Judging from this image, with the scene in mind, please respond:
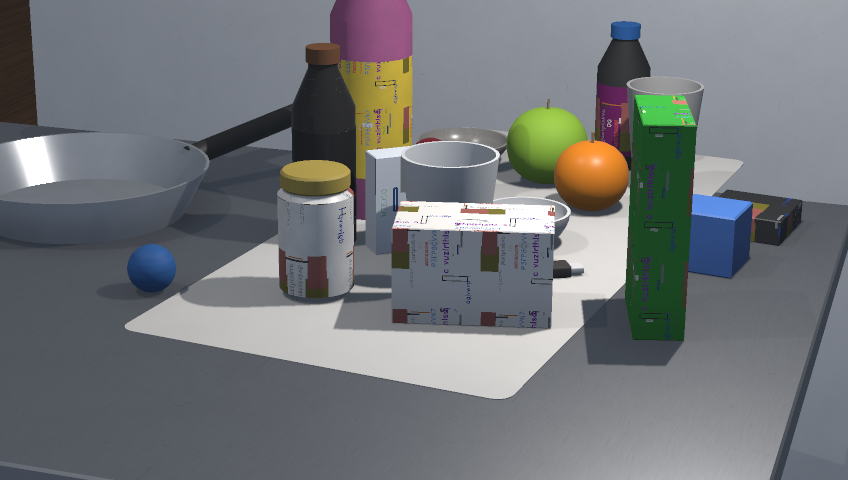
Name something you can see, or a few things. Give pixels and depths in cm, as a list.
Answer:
- box (473, 264): 132.0 cm
- block (719, 235): 143.7 cm

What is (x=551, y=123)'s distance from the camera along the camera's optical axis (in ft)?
5.46

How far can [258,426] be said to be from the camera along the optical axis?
116.0 cm

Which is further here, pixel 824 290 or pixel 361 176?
pixel 361 176

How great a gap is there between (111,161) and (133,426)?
590mm

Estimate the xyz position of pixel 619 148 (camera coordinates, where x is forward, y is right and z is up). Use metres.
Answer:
(1.740, 0.200, 0.093)

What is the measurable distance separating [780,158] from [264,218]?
0.72 meters

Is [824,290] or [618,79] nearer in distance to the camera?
[824,290]

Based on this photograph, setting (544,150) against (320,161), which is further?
(544,150)

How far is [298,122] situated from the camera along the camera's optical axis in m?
1.48

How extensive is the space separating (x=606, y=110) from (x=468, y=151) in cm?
32.1

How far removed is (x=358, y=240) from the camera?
1532mm

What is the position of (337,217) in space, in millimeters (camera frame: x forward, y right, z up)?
(1361, -69, 18)

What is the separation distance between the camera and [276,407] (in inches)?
46.86

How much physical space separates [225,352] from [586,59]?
0.90 m

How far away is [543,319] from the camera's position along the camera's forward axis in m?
1.33

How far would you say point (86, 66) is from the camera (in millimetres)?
2278

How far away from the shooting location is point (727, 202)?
4.820 feet
